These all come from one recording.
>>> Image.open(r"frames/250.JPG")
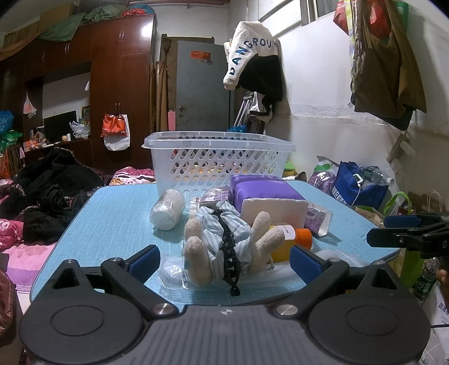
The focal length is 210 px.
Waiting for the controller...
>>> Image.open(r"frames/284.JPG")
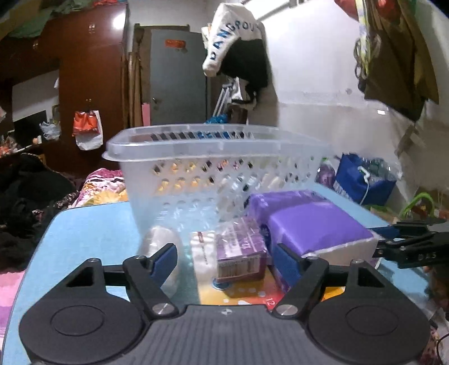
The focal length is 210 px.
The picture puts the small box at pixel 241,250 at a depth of 0.156 m.
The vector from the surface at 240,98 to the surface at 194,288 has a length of 1.469 m.
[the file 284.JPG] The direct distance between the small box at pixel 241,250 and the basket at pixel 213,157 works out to 0.095 m.
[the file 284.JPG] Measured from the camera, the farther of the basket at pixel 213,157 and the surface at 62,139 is the surface at 62,139.
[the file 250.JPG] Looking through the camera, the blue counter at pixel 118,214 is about 0.347 m away.
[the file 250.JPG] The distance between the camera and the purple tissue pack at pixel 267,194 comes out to 0.281 m.
